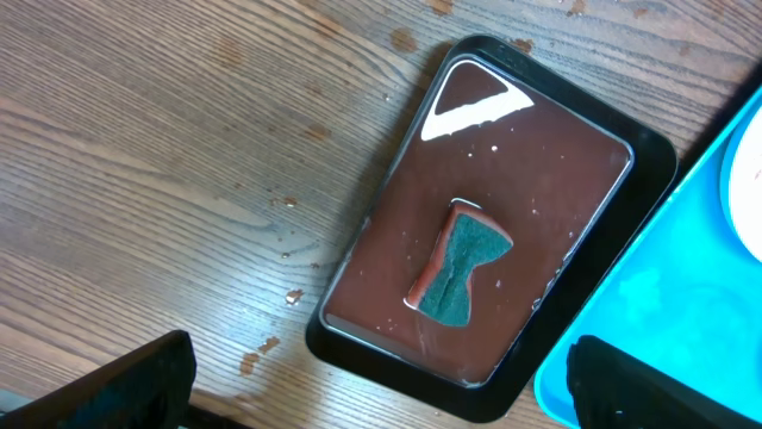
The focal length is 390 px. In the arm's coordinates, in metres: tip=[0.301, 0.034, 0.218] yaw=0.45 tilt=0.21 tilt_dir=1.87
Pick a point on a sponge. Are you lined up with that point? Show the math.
Sponge: at (474, 242)
Going straight down, the gripper lands at: (373, 188)
Error right in the picture ≈ 0.078 m
Error up in the picture ≈ -0.037 m
Picture right, in the arm's axes = (cos(yaw), sin(yaw)) = (cos(0.45), sin(0.45)) = (0.900, 0.435)
Picture up, in the arm's axes = (-sin(yaw), cos(yaw)) = (-0.435, 0.900)
Move = error right * picture right + error up * picture up = 0.078 * (0.900, 0.435) + (-0.037) * (-0.435, 0.900) = (0.086, 0.001) m
Target = tip + move = (0.301, 0.034) + (0.086, 0.001) = (0.387, 0.035) m
Distance to move = sqrt(0.086^2 + 0.001^2) = 0.086 m
Lined up (within 0.02 m)? 0.086 >= 0.02, so no
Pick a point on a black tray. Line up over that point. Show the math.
Black tray: at (480, 404)
Going straight down, the gripper lands at: (373, 188)
Error right in the picture ≈ 0.098 m
Error up in the picture ≈ -0.196 m
Picture right, in the arm's axes = (cos(yaw), sin(yaw)) = (cos(0.45), sin(0.45)) = (0.900, 0.435)
Picture up, in the arm's axes = (-sin(yaw), cos(yaw)) = (-0.435, 0.900)
Move = error right * picture right + error up * picture up = 0.098 * (0.900, 0.435) + (-0.196) * (-0.435, 0.900) = (0.173, -0.134) m
Target = tip + move = (0.301, 0.034) + (0.173, -0.134) = (0.474, -0.100) m
Distance to move = sqrt(0.173^2 + (-0.134)^2) = 0.219 m
Lined up to begin with (within 0.02 m)? 0.219 >= 0.02, so no
